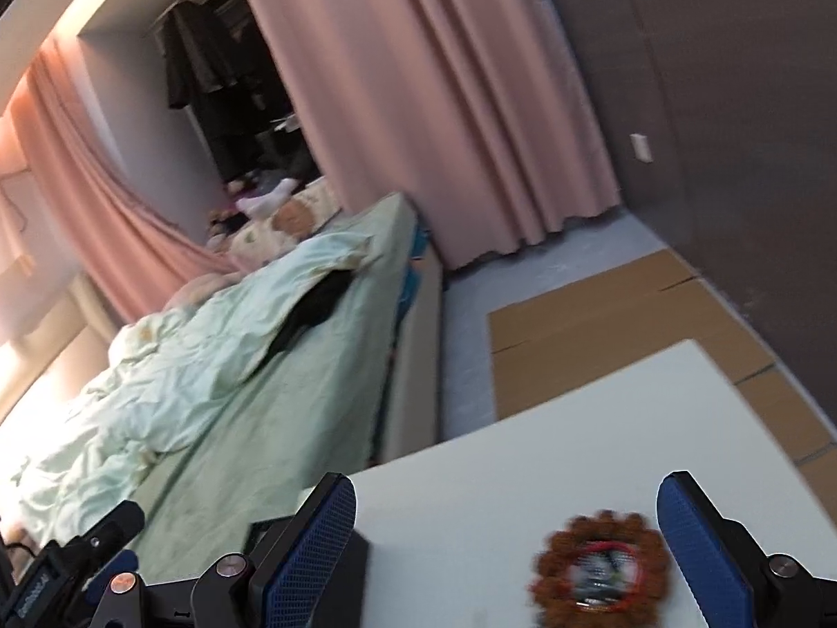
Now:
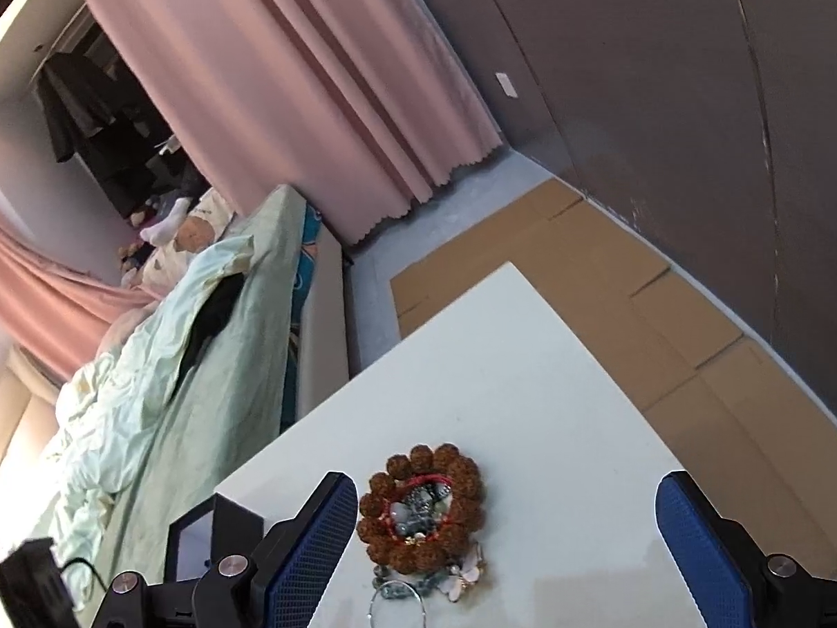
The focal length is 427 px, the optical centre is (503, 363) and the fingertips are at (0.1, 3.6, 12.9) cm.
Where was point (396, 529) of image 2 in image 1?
[571, 592]
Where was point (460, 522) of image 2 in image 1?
[655, 596]
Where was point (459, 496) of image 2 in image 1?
[654, 569]
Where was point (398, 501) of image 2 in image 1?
[573, 563]
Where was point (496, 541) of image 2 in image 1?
[677, 618]
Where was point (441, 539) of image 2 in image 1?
[631, 611]
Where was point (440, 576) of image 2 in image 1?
out of view
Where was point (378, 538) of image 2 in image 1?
[560, 602]
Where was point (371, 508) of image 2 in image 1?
[551, 567]
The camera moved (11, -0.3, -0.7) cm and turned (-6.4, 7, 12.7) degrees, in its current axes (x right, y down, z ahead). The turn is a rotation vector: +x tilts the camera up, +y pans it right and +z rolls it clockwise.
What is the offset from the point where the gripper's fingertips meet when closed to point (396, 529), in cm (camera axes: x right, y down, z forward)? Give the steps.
In image 1: (571, 592)
Lens distortion: too large to triangulate
Depth by eye ≈ 25.5 cm
Right of the camera ≈ -6.9 cm
Down from the camera ≈ 10.7 cm
From the fingertips = (right, down, depth) − fingertips = (-6.9, 10.7, 25.5) − (0.1, 3.6, 12.9) = (-7.0, 7.1, 12.6) cm
Would closing now pinch that exact spot? no
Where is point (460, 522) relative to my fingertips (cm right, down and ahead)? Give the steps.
In image 1: (655, 596)
Lens distortion: too large to triangulate
Depth by eye ≈ 23.5 cm
Right of the camera ≈ -2.5 cm
Down from the camera ≈ 9.2 cm
From the fingertips = (right, down, depth) − fingertips = (-2.5, 9.2, 23.5) − (0.1, 3.6, 12.9) = (-2.6, 5.6, 10.6) cm
Would closing now pinch that exact spot? no
